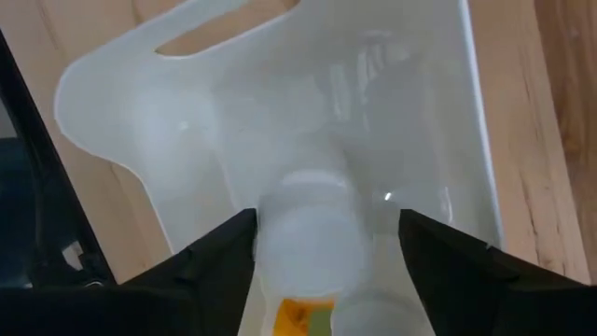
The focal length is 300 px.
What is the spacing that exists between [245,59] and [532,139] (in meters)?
0.149

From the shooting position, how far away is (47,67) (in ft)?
0.726

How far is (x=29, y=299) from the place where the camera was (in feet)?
0.115

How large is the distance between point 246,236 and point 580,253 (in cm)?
15.8

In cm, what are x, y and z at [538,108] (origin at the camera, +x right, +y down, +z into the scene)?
(10.5, -2.7, 13.3)

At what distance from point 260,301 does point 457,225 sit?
5.24 inches

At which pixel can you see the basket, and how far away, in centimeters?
(168, 111), 19.5 centimeters

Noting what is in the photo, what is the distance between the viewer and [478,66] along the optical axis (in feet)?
0.446

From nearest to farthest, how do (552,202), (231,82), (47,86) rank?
(552,202)
(231,82)
(47,86)

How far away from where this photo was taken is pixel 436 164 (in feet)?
0.499

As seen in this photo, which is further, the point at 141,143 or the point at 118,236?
the point at 118,236

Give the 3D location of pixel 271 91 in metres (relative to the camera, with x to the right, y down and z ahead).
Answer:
(-0.018, -0.044, 0.169)

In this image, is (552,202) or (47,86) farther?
(47,86)

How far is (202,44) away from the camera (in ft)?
0.579

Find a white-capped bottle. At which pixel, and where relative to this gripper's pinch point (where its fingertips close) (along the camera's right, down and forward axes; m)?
(312, 237), offset (-0.007, 0.004, -0.008)

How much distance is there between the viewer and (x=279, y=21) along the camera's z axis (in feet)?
0.522

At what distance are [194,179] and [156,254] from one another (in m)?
0.079

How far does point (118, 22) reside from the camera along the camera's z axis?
0.629 ft

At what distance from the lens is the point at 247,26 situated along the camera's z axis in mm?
165
